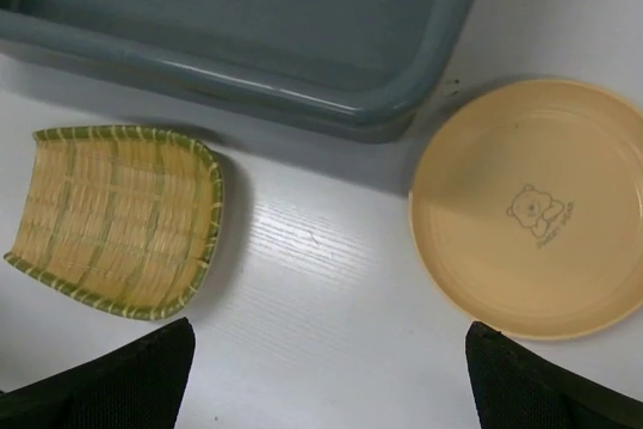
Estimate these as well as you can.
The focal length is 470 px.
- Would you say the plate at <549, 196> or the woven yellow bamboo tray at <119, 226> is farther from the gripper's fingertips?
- The woven yellow bamboo tray
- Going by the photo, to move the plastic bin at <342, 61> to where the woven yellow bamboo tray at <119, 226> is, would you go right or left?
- Left
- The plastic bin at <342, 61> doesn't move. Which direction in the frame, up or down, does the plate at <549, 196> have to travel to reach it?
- Up
